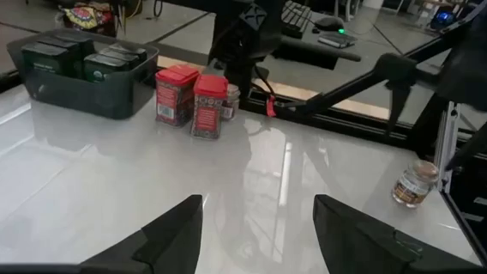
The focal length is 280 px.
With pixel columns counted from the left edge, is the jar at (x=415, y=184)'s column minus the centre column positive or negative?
Positive
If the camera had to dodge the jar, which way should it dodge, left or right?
Left
